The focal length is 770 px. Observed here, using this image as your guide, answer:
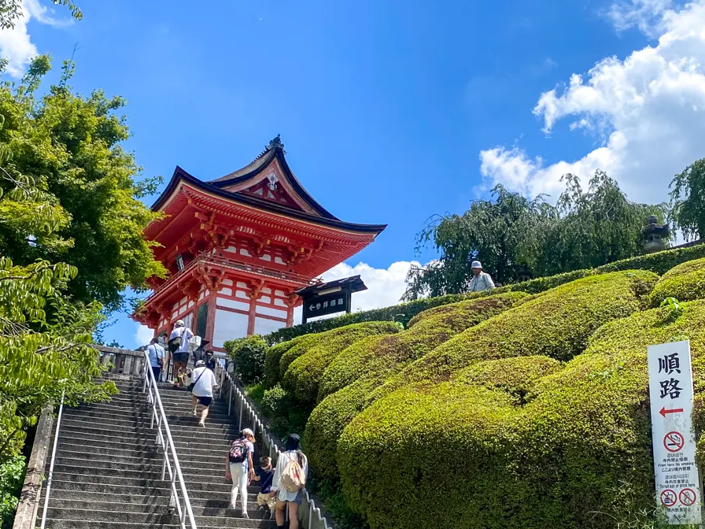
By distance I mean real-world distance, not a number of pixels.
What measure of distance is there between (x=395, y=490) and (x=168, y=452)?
5276 mm

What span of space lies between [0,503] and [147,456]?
119 inches

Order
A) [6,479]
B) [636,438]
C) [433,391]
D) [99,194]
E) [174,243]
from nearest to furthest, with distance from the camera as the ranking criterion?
1. [636,438]
2. [433,391]
3. [6,479]
4. [99,194]
5. [174,243]

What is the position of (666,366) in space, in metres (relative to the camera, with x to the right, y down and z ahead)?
(3.05, 0.99, 7.35)

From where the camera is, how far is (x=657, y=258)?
46.3ft

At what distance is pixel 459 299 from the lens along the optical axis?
16.6m

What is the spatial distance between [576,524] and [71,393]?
957 centimetres

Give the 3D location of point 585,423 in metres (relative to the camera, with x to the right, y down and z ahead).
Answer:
(2.28, 1.56, 7.44)

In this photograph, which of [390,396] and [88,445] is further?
[88,445]

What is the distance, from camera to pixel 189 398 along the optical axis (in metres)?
17.6

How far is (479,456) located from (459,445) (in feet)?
0.84

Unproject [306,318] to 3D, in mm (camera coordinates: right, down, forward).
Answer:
(-1441, 1723, 24594)

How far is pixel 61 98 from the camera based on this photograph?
783 inches

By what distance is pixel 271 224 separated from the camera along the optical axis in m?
28.6

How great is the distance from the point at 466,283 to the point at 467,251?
1739mm

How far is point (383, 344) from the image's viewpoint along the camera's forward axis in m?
12.8

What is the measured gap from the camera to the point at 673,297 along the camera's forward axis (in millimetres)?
10173

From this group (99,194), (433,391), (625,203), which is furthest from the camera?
(625,203)

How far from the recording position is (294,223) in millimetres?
28847

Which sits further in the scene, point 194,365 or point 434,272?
point 434,272

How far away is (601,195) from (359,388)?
47.1 feet

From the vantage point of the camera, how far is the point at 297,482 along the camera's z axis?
10.6 metres

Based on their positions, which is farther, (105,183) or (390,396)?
(105,183)
